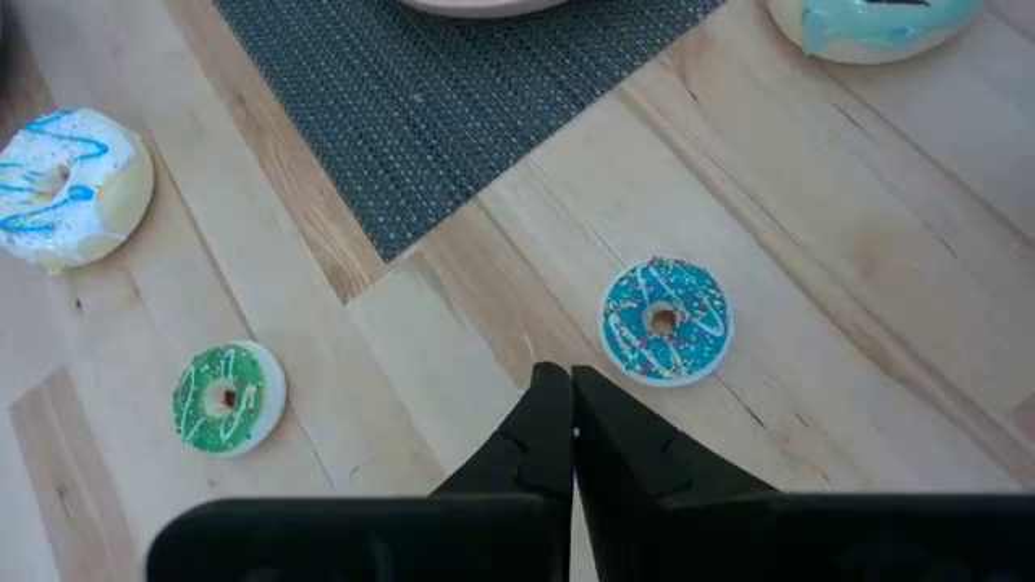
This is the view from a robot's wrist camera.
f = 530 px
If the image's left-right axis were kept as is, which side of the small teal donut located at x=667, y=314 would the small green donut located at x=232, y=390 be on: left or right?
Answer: left
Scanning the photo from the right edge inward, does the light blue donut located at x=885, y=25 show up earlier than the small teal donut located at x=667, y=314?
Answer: yes
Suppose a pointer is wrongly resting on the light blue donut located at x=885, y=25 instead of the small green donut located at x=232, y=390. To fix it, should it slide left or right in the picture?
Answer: left
